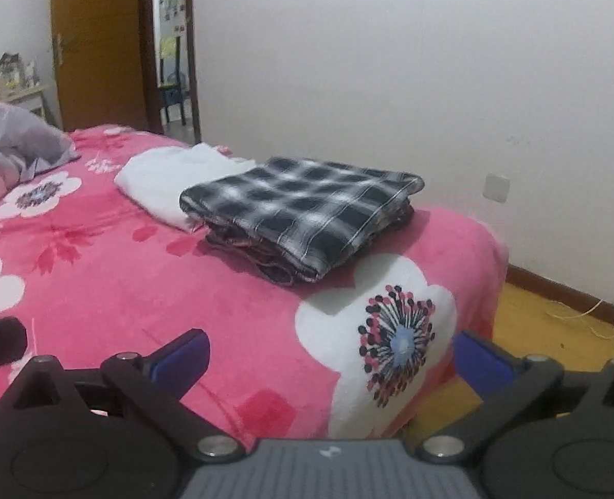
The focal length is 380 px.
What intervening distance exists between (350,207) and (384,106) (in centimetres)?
100.7

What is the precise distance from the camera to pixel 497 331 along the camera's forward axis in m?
1.042

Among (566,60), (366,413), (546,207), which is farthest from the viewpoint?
(546,207)

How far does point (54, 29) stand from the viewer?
5.426 feet

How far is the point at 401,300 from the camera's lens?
43.0 centimetres

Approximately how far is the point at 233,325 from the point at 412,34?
3.774 feet

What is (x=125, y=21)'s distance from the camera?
2108mm

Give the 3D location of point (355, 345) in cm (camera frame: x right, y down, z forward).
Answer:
(4.8, 9.6, 37.4)

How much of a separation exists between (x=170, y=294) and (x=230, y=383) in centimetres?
16.2

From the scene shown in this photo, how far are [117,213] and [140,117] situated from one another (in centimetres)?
228.2

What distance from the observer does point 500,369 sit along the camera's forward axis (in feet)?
0.306

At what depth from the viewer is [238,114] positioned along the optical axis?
1.860 metres

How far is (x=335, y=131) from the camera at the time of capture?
1.493 metres

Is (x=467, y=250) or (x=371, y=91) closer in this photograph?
(x=467, y=250)

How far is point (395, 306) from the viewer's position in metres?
0.420

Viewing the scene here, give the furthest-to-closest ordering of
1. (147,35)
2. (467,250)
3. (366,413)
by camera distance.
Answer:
(147,35) > (467,250) > (366,413)

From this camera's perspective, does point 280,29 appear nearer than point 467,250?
No

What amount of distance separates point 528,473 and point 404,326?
376mm

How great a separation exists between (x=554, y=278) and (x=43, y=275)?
4.543 ft

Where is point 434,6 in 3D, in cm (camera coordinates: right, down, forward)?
(39.6, -78.2, 101.0)

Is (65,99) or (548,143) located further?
(65,99)

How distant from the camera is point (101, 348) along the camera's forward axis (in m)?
0.359

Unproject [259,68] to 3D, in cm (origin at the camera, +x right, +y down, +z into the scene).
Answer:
(-22.9, -83.4, 163.2)
